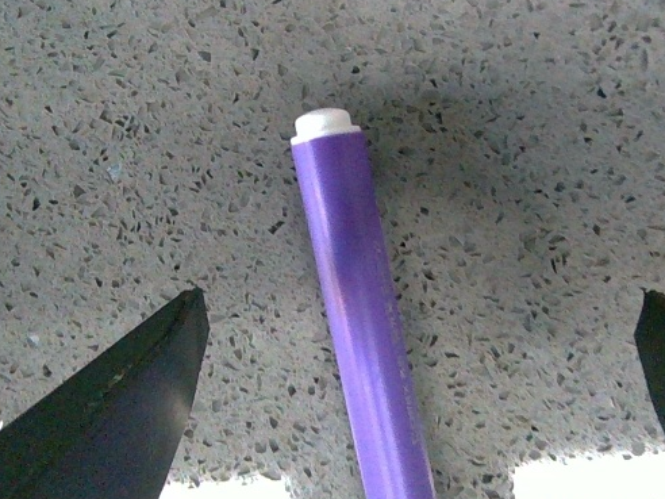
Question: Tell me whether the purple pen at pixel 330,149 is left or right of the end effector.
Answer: Left

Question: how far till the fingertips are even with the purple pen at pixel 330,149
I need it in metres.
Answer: Around 0.026 m

